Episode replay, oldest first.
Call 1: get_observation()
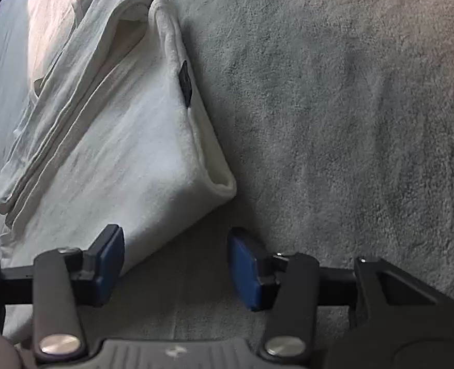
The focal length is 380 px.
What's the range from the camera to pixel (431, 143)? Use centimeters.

10.5 cm

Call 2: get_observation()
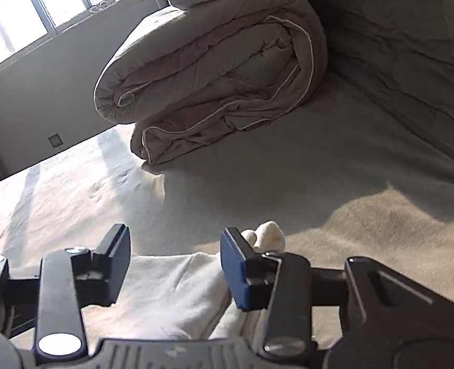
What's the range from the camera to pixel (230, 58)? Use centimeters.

74.5 cm

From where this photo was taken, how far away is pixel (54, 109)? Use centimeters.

234.5 cm

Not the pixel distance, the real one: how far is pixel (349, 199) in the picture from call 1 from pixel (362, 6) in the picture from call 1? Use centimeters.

7.2 cm

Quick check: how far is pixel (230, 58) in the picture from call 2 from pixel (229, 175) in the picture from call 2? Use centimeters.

25.3 cm

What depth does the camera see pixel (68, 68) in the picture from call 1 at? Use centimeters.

35.0 cm

